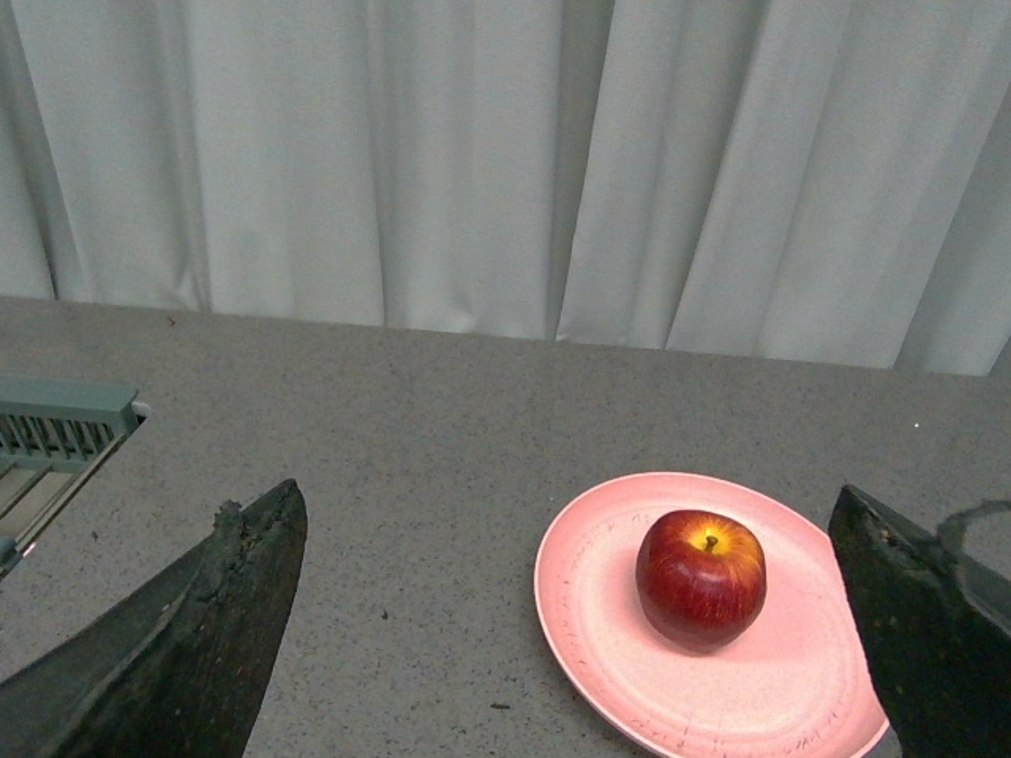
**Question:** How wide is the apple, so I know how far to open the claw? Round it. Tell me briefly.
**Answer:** About 7 cm.

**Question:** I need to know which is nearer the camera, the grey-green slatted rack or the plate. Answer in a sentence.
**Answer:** The plate is the nearer one.

